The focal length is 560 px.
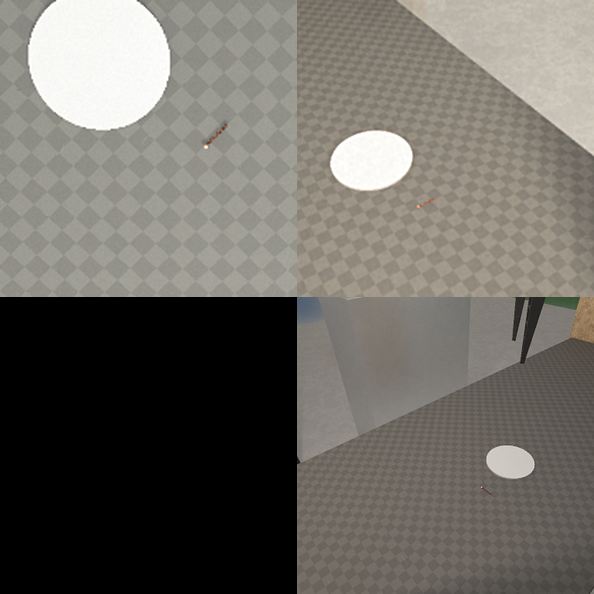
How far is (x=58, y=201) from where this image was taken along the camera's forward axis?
0.464 m

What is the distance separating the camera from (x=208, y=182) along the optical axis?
0.441 meters

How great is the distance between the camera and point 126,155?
44.7 centimetres

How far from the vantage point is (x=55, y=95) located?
0.439 meters

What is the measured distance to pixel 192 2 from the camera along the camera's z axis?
411 mm
